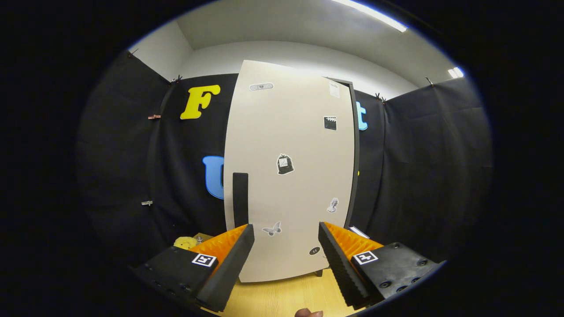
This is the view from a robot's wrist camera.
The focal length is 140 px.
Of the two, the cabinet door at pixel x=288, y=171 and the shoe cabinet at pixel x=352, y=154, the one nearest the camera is the cabinet door.
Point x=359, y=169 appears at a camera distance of 100.3 centimeters.
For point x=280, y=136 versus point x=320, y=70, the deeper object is point x=320, y=70.
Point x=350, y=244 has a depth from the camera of 9.2 centimeters.
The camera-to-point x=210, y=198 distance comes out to 78.8 centimeters.
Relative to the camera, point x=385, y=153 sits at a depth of 104.4 centimeters.
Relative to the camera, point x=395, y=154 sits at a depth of 94.6 centimeters.
